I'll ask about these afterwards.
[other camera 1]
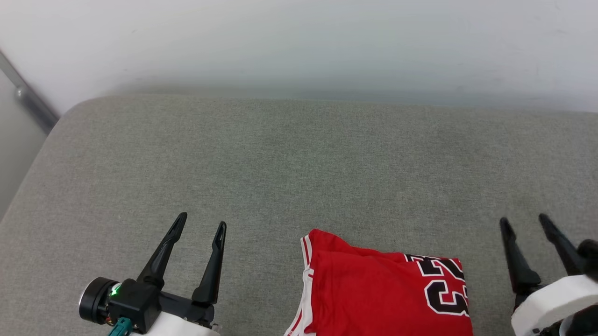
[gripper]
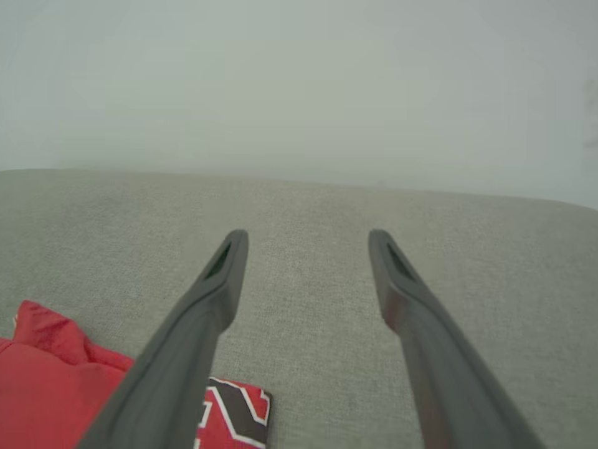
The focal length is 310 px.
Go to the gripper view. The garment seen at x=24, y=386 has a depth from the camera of 18.8 centimeters.
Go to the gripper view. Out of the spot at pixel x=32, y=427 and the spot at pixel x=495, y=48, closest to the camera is the spot at pixel x=32, y=427.
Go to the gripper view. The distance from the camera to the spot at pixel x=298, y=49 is 49.8 centimeters.
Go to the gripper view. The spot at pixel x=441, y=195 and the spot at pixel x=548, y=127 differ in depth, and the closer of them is the spot at pixel x=441, y=195.
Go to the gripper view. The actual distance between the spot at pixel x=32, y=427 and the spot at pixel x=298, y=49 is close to 54.6 centimeters.
